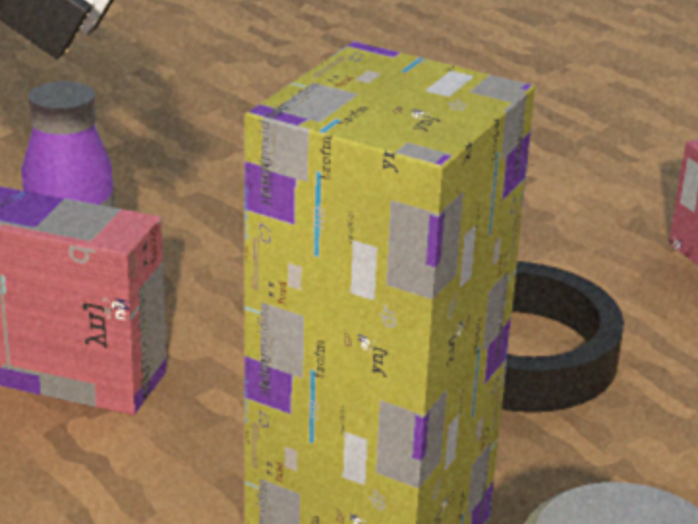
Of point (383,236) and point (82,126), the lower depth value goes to point (383,236).
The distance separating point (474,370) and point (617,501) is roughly eight centimetres.
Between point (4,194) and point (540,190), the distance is thirty-four centimetres.
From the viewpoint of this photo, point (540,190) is ninety centimetres away.
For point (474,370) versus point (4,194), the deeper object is point (4,194).
